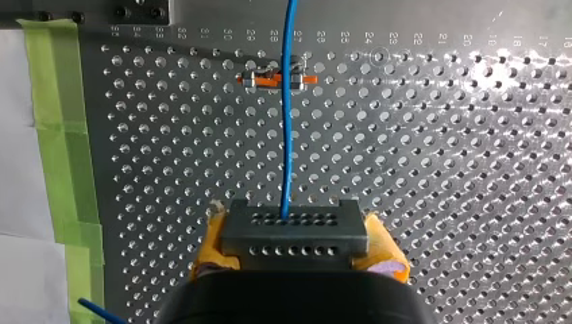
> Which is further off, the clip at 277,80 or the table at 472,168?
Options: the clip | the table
the table
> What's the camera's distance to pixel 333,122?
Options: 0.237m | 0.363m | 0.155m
0.363m
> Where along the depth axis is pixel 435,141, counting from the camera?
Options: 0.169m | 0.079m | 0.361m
0.361m
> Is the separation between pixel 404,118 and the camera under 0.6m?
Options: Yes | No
Yes
